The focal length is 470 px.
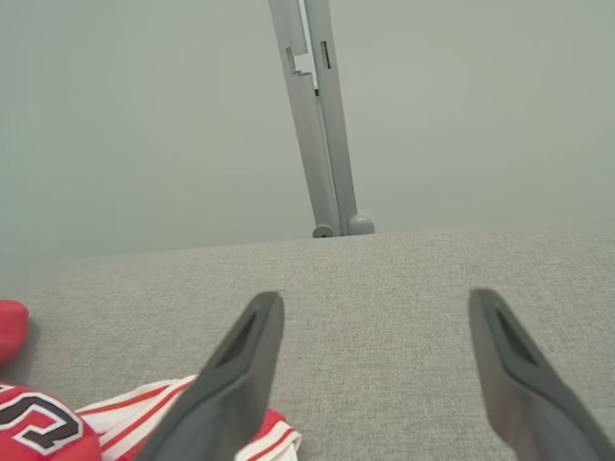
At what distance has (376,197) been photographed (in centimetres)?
73.0

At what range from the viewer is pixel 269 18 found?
24.83 inches

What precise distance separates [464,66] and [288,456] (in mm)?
563

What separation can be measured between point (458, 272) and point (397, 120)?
378 mm

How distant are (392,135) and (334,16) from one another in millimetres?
173

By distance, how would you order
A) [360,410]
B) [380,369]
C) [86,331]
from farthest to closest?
[86,331], [380,369], [360,410]

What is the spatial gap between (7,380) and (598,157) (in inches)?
28.06

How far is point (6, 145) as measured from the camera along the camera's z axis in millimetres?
787

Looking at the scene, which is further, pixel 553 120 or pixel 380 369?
pixel 553 120

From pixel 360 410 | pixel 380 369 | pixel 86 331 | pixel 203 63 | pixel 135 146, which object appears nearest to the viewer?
pixel 360 410

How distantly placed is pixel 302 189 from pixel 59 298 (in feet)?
1.289

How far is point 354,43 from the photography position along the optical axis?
2.082ft

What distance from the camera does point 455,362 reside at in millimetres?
254

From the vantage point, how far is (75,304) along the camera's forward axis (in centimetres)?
39.6

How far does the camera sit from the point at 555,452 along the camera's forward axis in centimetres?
6.3

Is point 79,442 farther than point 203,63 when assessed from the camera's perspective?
No

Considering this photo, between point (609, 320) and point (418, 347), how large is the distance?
4.69 inches

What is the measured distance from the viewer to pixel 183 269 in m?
0.425

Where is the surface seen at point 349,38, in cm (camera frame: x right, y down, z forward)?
(5.7, -25.2, 63.4)

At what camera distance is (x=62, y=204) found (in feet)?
2.692

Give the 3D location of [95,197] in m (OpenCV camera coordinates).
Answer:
(-0.341, -0.050, 0.801)

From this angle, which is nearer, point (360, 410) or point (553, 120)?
point (360, 410)

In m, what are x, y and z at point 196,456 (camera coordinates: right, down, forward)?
(-0.016, 0.034, 0.069)
